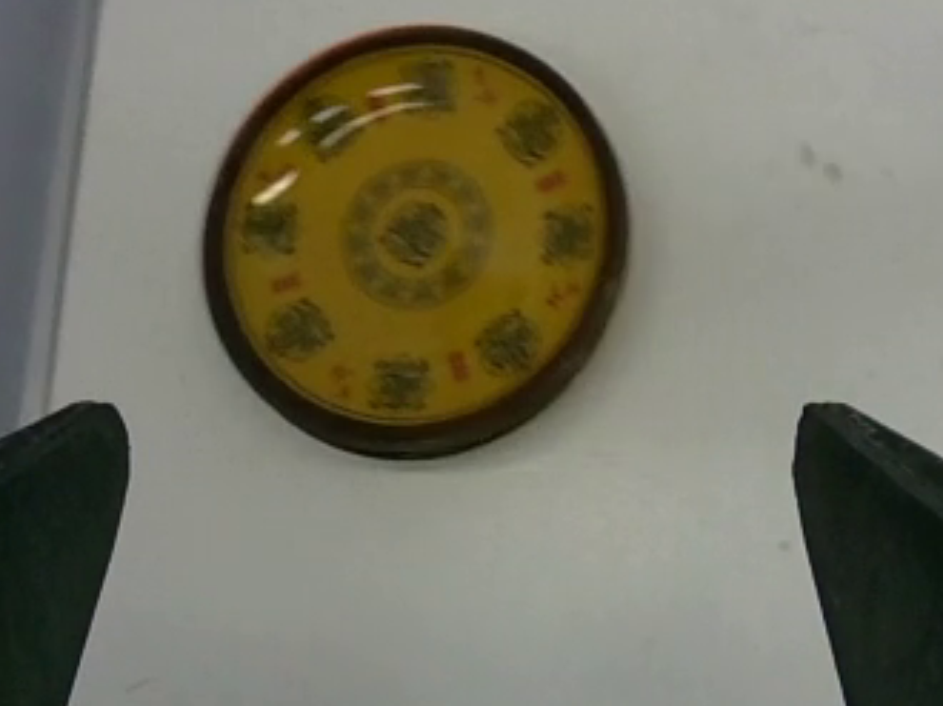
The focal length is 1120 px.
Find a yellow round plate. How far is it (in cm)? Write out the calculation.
Pixel: (418, 204)
Edges: (263, 395), (570, 87)
Span in pixels = √((570 − 263)² + (395 − 87)²) = 435 px
Real span ≈ 14.9 cm
Distance = focal length × real span / span in pixels = 1120 × 14.9 / 435 = 38.4 cm
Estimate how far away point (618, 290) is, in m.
0.375
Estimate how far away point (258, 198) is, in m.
0.403
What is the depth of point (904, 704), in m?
0.111
